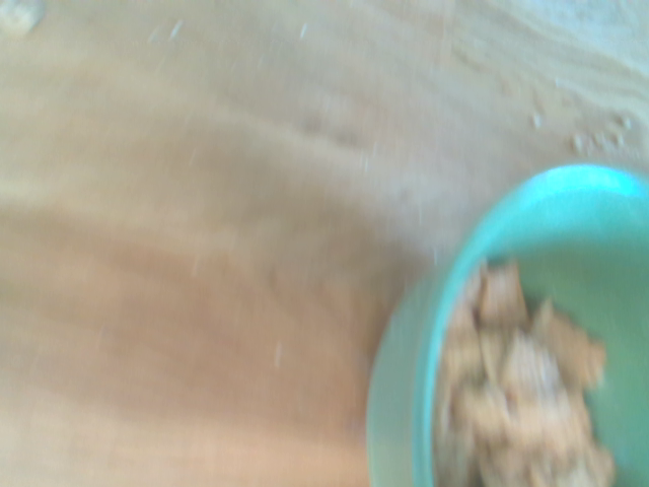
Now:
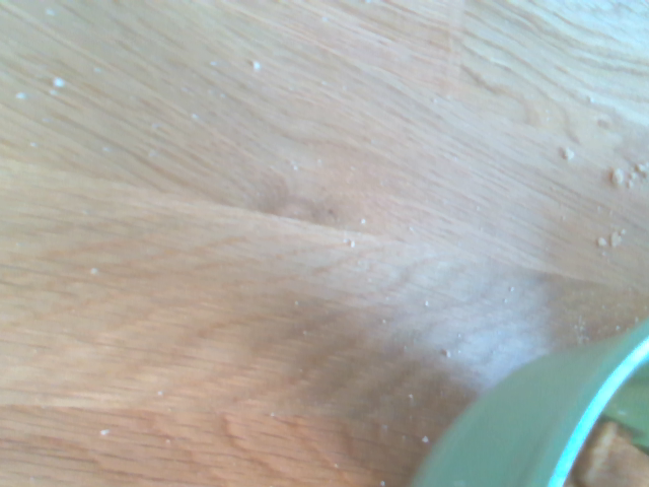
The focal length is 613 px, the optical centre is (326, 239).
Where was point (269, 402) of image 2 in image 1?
[303, 262]
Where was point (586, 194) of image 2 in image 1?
[550, 153]
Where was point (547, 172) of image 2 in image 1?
[517, 133]
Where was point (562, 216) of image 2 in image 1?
[529, 167]
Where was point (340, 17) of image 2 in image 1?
[362, 6]
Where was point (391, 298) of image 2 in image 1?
[393, 207]
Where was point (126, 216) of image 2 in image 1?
[213, 124]
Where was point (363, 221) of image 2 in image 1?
[374, 150]
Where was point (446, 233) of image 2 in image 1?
[436, 167]
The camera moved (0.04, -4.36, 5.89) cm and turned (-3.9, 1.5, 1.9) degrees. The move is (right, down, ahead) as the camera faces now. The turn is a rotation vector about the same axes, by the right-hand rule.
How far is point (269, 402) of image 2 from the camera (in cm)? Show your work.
Match in image 1: (303, 262)
Lens distortion: small
With the camera's turn undone = (303, 262) rotated by (3.9, -1.5, -1.9) degrees = (287, 221)
Disparity in y = 221 − 402 = -181 px
Pixels from centre = 221 − 239 = -18 px
Depth = (focal length × move down − pixels from centre × move ahead) / disparity = (613 × (-4.36) − (-18) × 5.89) / (-181) = (-2672.68 − (-106.02)) / (-181) = -2566.66 / (-181) = 14.2 cm
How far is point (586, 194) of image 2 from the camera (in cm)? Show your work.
Match in image 1: (550, 153)
Lens distortion: small
With the camera's turn undone = (550, 153) rotated by (3.9, -1.5, -1.9) degrees = (531, 104)
Disparity in y = 104 − 194 = -90 px
Pixels from centre = 104 − 239 = -135 px
Depth = (focal length × move down − pixels from centre × move ahead) / disparity = (613 × (-4.36) − (-135) × 5.89) / (-90) = (-2672.68 − (-795.15)) / (-90) = -1877.53 / (-90) = 20.9 cm
